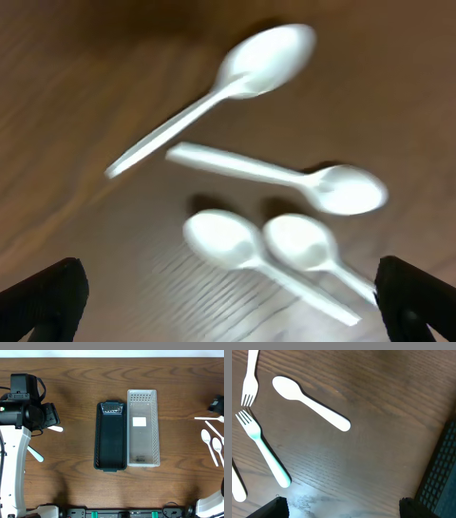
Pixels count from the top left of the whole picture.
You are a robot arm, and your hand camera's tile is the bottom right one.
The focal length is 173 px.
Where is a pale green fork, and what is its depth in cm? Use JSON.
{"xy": [264, 453], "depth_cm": 32.0}
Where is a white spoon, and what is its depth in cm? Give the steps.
Position in the image: (312, 403)
Edges: (273, 378), (347, 430)
Size in pixels = √((347 − 273)² + (430 − 378)²) = 90 px
Actual size ≈ 16.5 cm
Distance = focal length × actual size ÷ size in pixels = 173 × 16.5 ÷ 90 = 31.7 cm
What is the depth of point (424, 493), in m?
0.312
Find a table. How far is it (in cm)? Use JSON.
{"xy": [394, 424], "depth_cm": 32.7}
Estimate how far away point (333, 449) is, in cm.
32.8
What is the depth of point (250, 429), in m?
0.317
